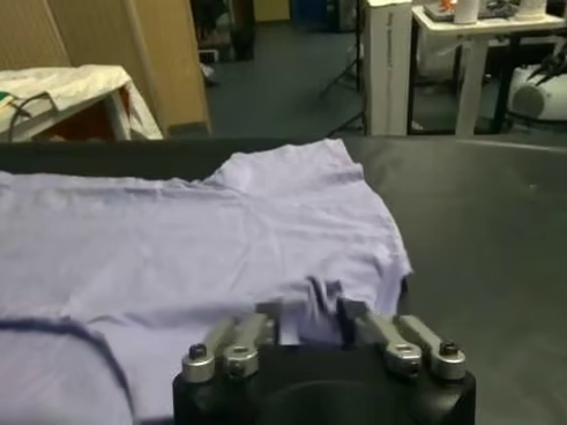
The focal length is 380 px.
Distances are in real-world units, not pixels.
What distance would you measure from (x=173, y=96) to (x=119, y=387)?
256.8 cm

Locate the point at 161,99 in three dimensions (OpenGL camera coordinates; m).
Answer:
(-0.805, 0.740, -2.534)

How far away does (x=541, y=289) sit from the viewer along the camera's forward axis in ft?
0.896

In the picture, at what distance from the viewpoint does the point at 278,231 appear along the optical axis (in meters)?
0.366

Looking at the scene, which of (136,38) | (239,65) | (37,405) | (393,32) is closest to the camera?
(37,405)

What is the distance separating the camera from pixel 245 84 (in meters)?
3.802

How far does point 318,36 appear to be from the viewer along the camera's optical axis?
5.518 m

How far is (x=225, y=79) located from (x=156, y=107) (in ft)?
6.425

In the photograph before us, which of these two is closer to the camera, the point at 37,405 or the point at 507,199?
the point at 37,405

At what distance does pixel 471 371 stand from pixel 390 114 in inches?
42.62

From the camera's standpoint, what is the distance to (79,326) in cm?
28.7

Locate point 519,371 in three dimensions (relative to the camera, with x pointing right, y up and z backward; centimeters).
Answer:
(14.3, -9.6, -22.3)

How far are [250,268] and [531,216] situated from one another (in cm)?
26.3

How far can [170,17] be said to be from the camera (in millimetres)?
2291

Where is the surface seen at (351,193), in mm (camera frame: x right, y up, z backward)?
(73, 20, -407)

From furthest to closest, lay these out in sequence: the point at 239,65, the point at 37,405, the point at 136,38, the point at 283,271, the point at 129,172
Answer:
1. the point at 239,65
2. the point at 136,38
3. the point at 129,172
4. the point at 283,271
5. the point at 37,405

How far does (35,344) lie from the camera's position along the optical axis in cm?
27.9

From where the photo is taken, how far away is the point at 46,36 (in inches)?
84.34

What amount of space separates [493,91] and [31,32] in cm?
299.4

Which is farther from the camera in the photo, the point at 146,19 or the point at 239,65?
the point at 239,65

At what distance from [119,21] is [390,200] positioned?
2138mm

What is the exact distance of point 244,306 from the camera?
0.291 metres

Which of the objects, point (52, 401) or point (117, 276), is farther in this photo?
point (117, 276)
